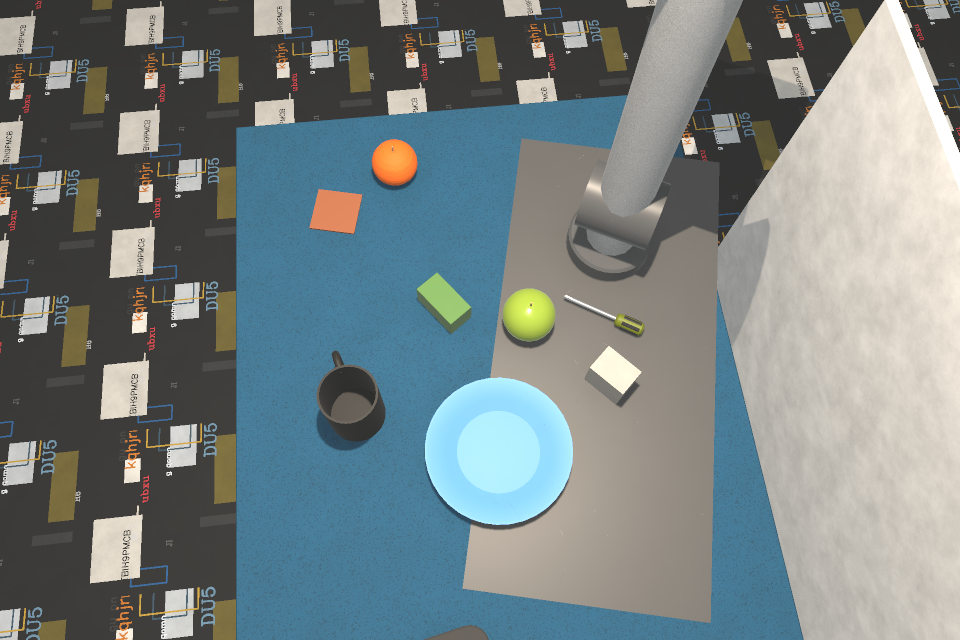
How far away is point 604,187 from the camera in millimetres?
1012

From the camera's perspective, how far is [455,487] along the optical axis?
103.3 centimetres

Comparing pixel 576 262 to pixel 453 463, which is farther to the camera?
pixel 576 262

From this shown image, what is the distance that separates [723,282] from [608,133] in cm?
78.9

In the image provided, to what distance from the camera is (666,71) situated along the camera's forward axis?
2.508 feet

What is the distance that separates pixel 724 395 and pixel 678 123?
0.43 metres

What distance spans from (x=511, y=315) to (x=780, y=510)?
98.5cm

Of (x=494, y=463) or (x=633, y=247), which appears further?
(x=633, y=247)

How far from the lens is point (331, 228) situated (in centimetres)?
118.2

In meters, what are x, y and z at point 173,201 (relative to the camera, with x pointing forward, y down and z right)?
(2.201, -0.337, -0.871)

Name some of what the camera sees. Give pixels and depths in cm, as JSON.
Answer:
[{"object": "mug", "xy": [351, 401], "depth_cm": 108.2}, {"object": "plate", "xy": [498, 451], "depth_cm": 106.0}]

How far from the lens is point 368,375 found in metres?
1.00

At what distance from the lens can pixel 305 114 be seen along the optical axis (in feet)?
7.61

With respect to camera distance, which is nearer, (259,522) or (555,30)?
(259,522)

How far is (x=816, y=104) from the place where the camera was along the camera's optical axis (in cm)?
138.7

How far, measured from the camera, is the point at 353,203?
3.931 feet

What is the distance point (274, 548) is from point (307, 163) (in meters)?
0.59

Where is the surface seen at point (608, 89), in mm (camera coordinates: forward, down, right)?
(2374, -706, 394)
